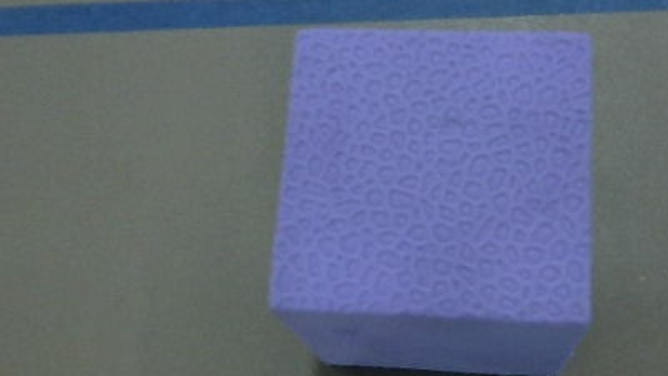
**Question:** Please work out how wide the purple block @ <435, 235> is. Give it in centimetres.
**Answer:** Approx. 5.9 cm.

